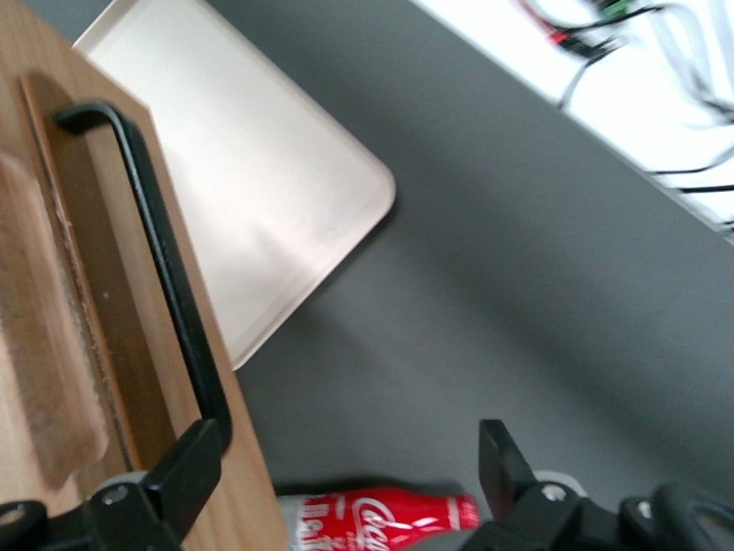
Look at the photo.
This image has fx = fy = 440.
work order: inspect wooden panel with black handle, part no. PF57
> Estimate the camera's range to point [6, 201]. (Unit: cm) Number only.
16.1
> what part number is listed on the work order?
the part number listed is PF57.
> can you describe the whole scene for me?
a grey surface has a pale tray with rounded corners on it and a red bottle lying on its side near the bottom. on the left there's a wooden piece with a black handle, and some wires sit on a white area in the top right. black gripper parts show along the bottom edge.
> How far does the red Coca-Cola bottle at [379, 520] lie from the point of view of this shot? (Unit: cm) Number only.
38.1
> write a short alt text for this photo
a robot gripper's view of a wooden piece with a black handle, a pale tray and a red coca-cola bottle on a grey surface.
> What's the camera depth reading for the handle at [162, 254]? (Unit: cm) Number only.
18.4
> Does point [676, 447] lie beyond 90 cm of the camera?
No
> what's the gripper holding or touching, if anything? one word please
unclear
